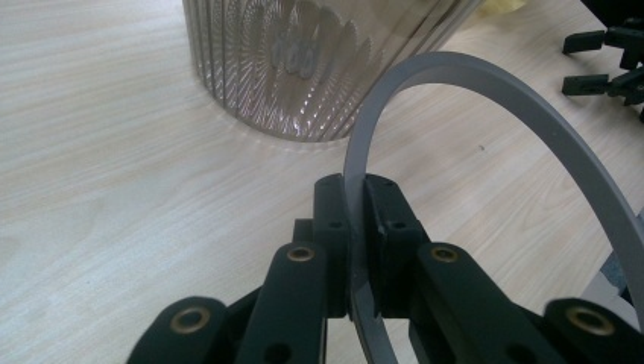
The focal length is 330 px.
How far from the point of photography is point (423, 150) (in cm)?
29.1

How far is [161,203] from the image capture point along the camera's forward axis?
0.21 meters

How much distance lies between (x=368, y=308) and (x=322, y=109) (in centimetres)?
14.9

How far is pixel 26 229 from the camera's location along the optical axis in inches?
7.05

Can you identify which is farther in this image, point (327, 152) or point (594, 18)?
point (594, 18)

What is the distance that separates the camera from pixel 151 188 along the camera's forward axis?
20.8 centimetres

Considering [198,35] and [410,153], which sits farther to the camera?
[410,153]

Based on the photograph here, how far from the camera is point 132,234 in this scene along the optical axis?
0.20 meters

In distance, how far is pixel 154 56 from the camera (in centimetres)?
24.4

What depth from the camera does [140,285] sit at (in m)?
0.19

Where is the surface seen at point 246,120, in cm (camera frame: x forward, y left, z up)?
(23.6, 5.4, 4.4)

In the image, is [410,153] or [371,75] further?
[410,153]

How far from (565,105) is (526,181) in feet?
0.49

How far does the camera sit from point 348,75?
183 millimetres

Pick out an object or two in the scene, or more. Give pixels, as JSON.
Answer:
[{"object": "grey ring", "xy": [488, 91]}]

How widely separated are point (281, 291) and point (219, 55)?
0.557 ft

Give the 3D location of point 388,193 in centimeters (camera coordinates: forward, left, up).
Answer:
(9.4, -1.9, -0.3)

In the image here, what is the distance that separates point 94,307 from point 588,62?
23.67 inches
